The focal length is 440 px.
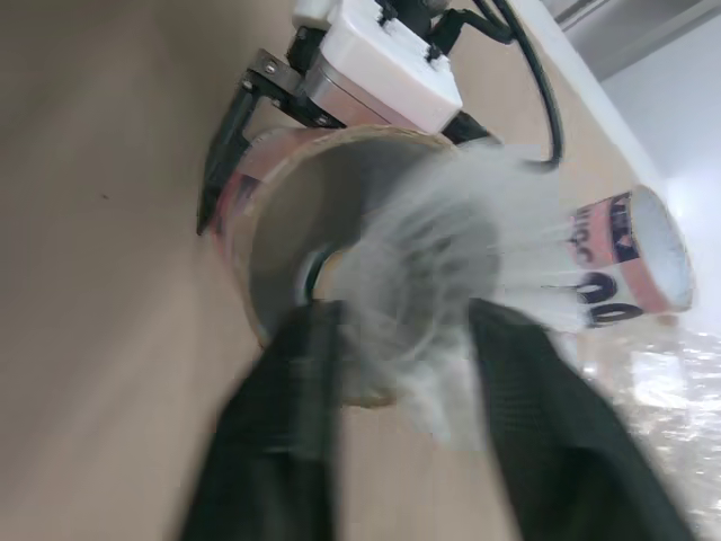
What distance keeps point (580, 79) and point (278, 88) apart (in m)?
0.657

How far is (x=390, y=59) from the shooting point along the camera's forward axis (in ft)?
0.418

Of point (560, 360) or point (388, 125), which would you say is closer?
point (560, 360)

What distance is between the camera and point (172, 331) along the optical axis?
0.643 feet

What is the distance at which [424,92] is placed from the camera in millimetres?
132

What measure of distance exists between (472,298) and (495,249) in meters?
0.015

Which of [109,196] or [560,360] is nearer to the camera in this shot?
[560,360]

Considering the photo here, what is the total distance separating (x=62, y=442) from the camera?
0.161 meters

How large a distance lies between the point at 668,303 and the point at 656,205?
5.4 centimetres

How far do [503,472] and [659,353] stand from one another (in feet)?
1.538

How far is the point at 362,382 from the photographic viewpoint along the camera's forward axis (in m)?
0.111

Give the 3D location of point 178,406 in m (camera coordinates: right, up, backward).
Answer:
(-0.079, -0.058, -0.189)

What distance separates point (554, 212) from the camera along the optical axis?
0.377ft

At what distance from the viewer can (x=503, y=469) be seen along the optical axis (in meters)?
0.074

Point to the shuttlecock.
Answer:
(451, 254)

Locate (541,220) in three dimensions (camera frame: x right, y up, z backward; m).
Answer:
(0.046, 0.013, -0.113)

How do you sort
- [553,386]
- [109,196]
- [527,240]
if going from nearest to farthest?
[553,386] → [527,240] → [109,196]

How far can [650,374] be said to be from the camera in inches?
17.12
